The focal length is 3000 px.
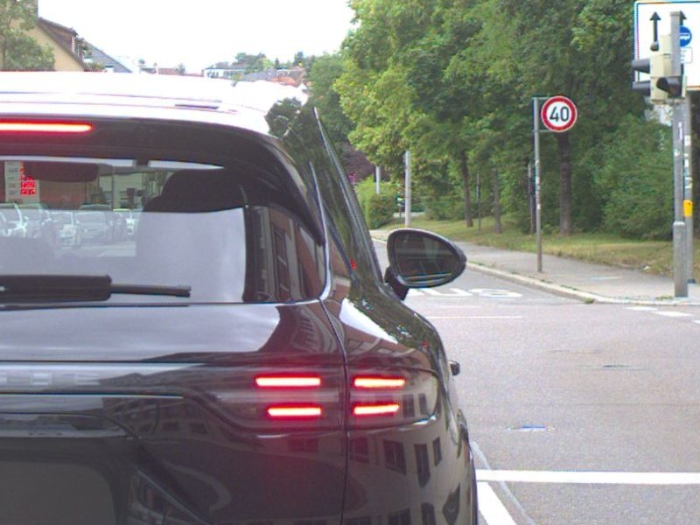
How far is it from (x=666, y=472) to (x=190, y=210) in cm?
924

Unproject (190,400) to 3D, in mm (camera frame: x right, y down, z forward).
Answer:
(-283, 243, 5340)

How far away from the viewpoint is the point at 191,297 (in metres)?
5.49

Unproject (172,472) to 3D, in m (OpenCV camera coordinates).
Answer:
(-0.31, 0.37, 5.31)

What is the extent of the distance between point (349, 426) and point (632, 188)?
67.6 metres

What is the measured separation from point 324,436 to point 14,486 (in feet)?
1.84

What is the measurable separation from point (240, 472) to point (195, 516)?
119 millimetres

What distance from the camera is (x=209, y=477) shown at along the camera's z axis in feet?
17.5

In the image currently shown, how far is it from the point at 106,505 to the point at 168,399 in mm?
215

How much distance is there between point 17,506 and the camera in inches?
209

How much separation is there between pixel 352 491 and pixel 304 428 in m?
0.16

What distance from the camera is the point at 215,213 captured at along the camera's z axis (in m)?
5.41

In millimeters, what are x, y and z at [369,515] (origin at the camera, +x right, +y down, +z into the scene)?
(36, 453, 5424)

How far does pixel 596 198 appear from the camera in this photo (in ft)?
249

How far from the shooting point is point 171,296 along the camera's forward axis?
5393 millimetres

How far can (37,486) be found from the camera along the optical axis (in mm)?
5373

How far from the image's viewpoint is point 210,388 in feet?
17.5

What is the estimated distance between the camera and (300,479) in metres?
5.39
